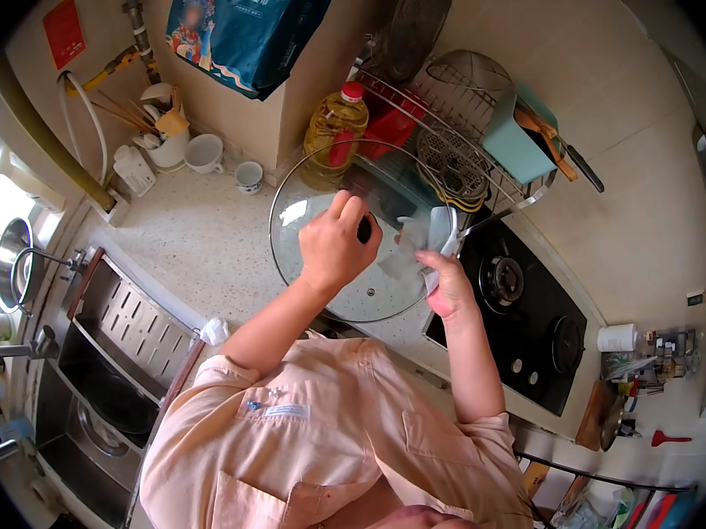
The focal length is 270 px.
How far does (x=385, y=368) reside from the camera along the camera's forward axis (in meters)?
0.37

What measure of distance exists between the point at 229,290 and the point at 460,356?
1.462 ft

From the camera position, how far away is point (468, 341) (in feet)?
1.06

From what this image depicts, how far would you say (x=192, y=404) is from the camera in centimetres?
20.7

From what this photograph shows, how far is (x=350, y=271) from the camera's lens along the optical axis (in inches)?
11.94

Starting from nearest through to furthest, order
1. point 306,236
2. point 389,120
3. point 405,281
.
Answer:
point 306,236 → point 405,281 → point 389,120

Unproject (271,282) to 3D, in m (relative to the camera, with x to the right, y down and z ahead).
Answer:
(-0.169, 0.038, 0.541)

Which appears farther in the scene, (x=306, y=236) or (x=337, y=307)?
(x=337, y=307)

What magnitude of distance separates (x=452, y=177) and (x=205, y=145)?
559 millimetres

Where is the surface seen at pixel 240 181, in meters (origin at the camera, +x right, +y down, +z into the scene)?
(-0.237, -0.176, 0.516)

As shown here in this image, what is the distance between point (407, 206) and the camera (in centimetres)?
73.3

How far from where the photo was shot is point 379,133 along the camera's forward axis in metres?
0.54

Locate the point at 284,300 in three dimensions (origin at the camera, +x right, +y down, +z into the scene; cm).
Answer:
(-8.2, 4.2, 31.5)

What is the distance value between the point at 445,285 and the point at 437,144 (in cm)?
42.7

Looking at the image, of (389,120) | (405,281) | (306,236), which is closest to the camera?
(306,236)

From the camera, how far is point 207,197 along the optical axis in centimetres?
53.6

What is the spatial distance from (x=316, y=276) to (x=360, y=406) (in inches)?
6.11

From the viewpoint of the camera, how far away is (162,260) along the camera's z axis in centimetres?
48.0

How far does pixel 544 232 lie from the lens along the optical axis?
0.79 m

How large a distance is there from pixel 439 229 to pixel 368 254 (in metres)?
0.10

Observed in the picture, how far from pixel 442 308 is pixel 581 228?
78.9 centimetres

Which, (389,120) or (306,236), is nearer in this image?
(306,236)

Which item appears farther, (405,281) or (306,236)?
(405,281)
